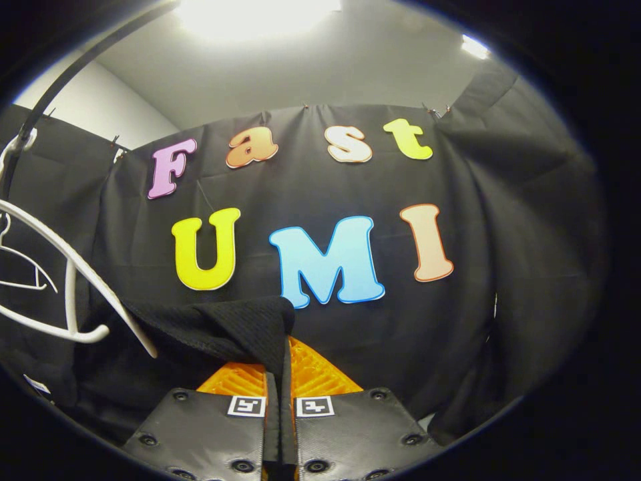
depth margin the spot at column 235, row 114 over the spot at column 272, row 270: 173cm.
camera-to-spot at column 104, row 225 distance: 61cm.
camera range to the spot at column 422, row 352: 56cm.
